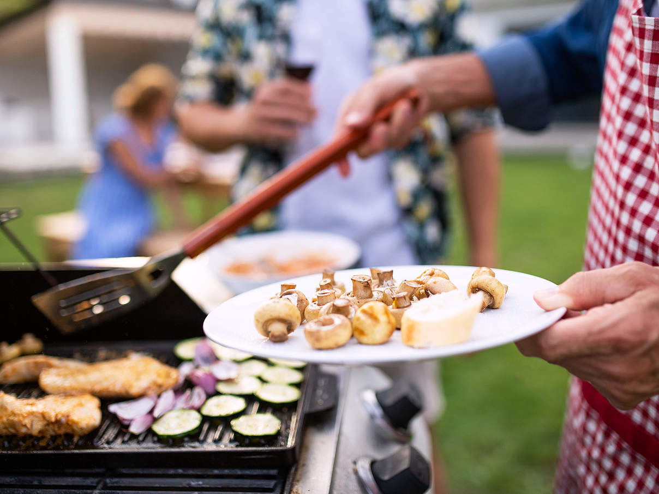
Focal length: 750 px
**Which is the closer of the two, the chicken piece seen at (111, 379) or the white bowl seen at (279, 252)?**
the chicken piece

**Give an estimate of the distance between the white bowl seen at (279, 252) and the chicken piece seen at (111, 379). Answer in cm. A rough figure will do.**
36 centimeters

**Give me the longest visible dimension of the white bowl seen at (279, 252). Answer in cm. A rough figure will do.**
21 centimeters

